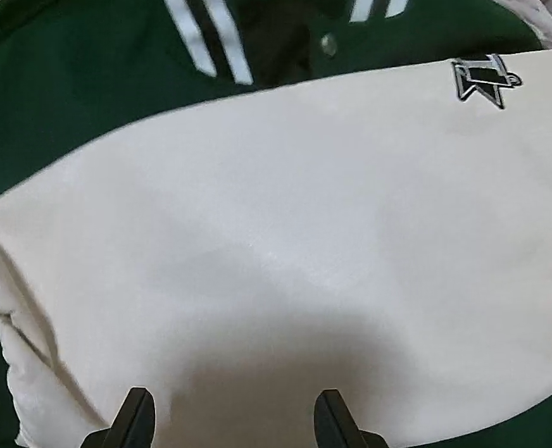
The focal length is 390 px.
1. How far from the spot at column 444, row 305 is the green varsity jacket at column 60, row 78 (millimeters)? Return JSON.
{"estimate_mm": 206}
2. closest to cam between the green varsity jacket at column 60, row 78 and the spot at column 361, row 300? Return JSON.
{"estimate": "spot at column 361, row 300"}
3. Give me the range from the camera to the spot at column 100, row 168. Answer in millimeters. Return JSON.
{"estimate_mm": 158}
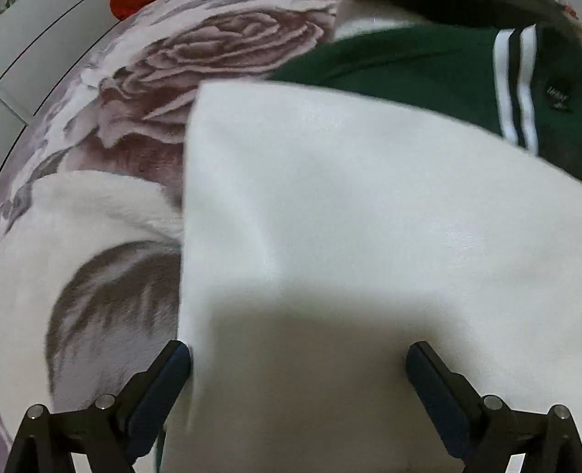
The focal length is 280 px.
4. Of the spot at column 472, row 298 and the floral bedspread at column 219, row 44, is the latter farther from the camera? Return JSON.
{"estimate": true}
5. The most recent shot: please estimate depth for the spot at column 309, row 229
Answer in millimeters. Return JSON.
{"estimate_mm": 137}
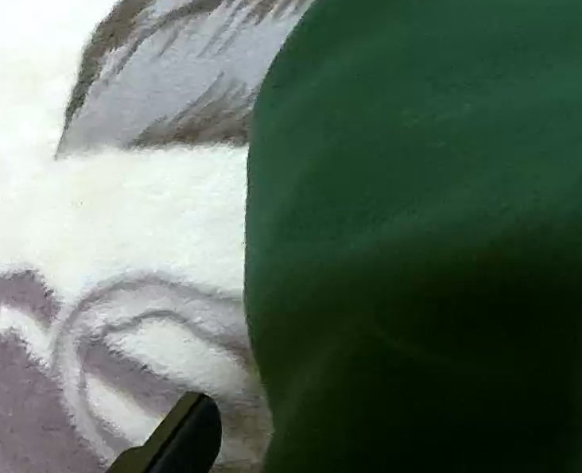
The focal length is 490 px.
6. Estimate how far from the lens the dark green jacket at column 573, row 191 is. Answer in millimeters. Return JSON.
{"estimate_mm": 100}
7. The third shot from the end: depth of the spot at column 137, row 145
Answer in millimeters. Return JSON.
{"estimate_mm": 157}
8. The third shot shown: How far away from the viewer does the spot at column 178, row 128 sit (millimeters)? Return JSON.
{"estimate_mm": 203}
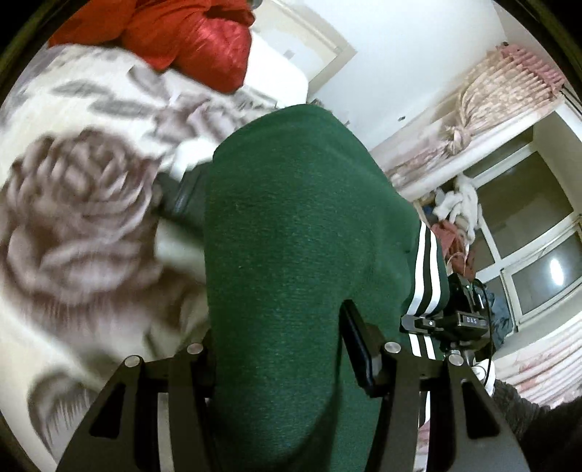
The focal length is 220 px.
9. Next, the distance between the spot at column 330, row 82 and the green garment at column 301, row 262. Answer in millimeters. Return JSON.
{"estimate_mm": 1638}
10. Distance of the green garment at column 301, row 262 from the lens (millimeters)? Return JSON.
{"estimate_mm": 92}
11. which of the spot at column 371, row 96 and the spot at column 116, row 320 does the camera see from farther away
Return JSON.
{"estimate": "spot at column 371, row 96"}
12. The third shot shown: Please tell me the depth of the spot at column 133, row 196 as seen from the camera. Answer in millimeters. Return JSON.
{"estimate_mm": 199}
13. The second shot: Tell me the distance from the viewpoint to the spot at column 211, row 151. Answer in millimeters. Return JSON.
{"estimate_mm": 153}
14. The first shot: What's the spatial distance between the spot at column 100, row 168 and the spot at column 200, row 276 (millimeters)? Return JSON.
{"estimate_mm": 68}
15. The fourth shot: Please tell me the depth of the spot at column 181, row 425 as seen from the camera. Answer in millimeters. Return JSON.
{"estimate_mm": 41}
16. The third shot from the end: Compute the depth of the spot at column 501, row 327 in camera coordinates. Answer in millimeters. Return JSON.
{"estimate_mm": 107}
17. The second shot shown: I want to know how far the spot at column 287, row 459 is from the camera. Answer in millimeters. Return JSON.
{"estimate_mm": 98}
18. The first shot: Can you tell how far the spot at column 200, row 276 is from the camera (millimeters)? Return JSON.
{"estimate_mm": 143}
